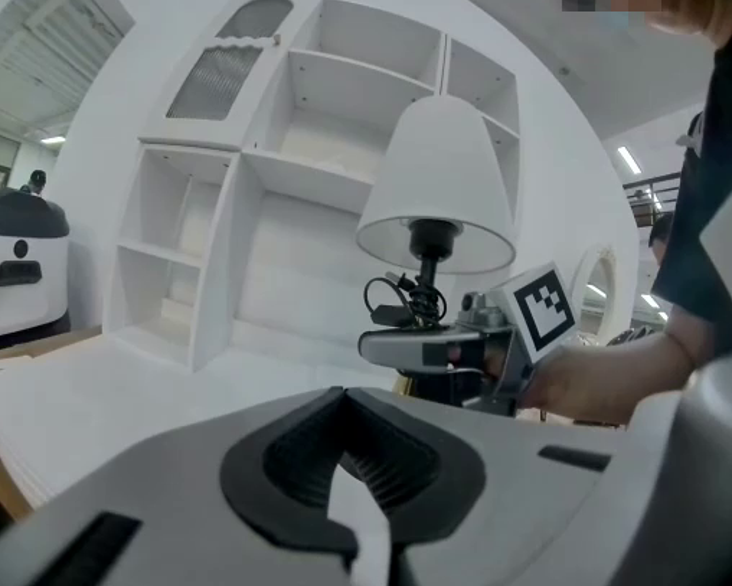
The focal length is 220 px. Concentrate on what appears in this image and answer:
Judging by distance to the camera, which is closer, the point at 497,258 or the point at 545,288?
the point at 545,288

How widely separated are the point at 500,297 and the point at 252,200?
0.604 m

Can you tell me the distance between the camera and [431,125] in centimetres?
16.8

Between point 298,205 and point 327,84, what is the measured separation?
376mm

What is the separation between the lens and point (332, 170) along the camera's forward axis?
40.9 cm

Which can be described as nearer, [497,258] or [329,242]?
[497,258]

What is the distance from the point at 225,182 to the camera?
36.7 centimetres

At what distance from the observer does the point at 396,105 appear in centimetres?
51.6

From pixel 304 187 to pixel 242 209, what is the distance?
17.3cm

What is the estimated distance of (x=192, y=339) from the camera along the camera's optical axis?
0.383 meters

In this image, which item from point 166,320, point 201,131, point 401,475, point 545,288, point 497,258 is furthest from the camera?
point 166,320

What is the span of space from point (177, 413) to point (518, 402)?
484 millimetres

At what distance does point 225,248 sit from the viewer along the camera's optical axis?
17.36 inches

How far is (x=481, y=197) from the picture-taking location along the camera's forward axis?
0.484 ft

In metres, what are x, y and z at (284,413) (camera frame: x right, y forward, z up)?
(-0.031, 0.075, -0.048)

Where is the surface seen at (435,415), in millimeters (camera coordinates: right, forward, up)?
(28, 79, -48)

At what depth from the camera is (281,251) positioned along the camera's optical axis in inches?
25.21

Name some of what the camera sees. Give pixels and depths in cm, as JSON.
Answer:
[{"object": "lamp", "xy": [437, 186], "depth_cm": 14.9}]
